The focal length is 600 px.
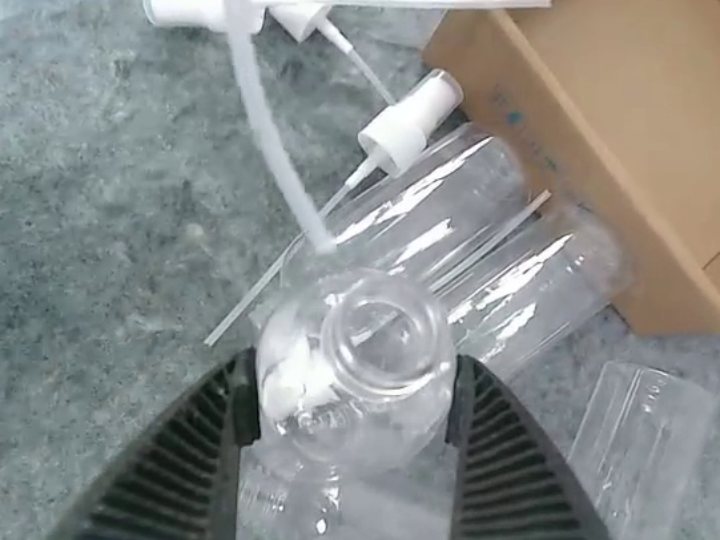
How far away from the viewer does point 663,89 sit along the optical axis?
0.286 meters

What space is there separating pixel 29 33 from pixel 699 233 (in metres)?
0.291

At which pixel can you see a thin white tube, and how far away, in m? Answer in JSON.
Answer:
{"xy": [270, 133], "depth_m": 0.242}

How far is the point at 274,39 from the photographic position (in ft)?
0.813

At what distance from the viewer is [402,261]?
234 millimetres

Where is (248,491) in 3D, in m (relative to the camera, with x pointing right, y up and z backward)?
(-0.040, -0.080, -0.217)

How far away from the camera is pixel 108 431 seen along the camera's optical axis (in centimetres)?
21.2

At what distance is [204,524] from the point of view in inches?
3.46

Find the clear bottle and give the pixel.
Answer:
[361, 405]

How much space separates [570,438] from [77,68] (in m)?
0.244

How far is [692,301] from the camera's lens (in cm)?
21.6

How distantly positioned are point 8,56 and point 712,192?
11.87 inches

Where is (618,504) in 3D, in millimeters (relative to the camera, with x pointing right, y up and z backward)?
(105, -96, -250)

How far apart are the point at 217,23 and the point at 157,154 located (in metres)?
0.054

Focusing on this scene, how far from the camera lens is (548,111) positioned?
21.1 centimetres

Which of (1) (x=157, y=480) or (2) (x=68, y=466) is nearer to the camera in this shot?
(1) (x=157, y=480)

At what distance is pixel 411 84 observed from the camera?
0.842ft

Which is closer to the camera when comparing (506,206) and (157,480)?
(157,480)
